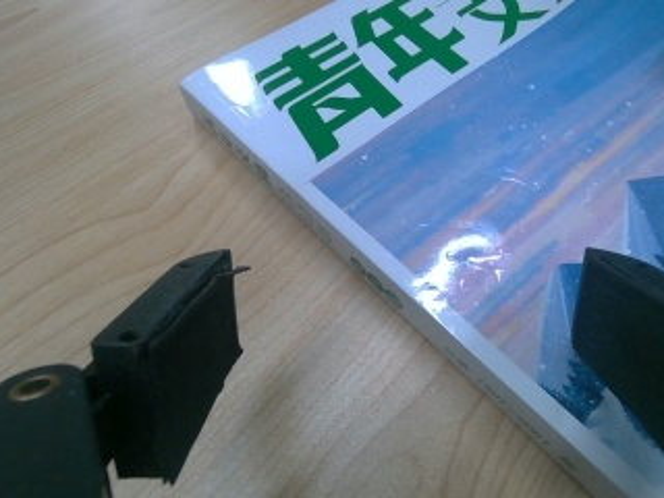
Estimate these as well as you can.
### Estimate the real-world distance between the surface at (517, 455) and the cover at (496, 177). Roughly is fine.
I get 3 inches.

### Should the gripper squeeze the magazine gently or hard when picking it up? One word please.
Gently

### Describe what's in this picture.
A glossy magazine with large Chinese characters and a picture of a colourful sky lies on a light wooden surface, with black gripper fingers on either side in the foreground.

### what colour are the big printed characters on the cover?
The big characters are green.

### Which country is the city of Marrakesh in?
Morocco

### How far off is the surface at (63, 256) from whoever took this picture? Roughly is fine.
About 6 inches.

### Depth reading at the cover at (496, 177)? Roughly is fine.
5 inches from the camera.

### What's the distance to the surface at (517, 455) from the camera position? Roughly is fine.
It's 4 inches away.

